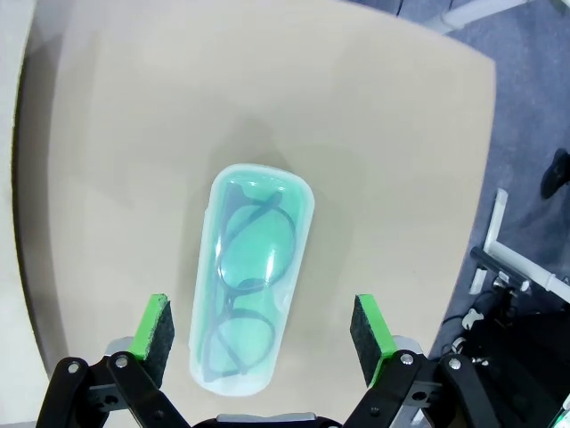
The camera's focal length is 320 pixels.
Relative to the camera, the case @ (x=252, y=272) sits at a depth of 195 millimeters.
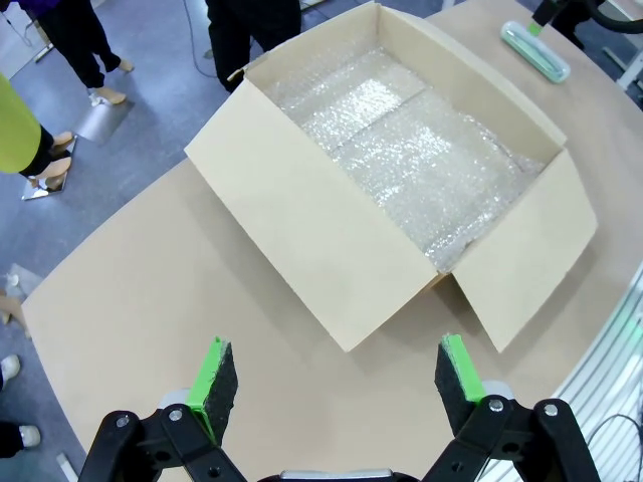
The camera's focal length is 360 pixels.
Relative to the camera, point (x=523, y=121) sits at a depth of 423 millimeters.
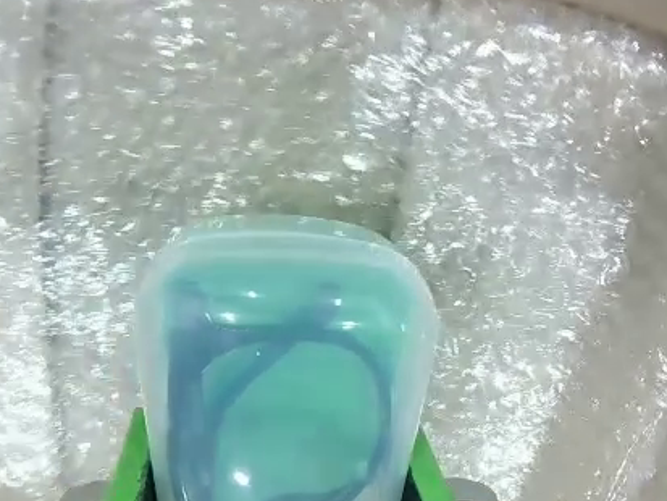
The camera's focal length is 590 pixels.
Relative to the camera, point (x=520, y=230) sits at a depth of 151 millimeters.
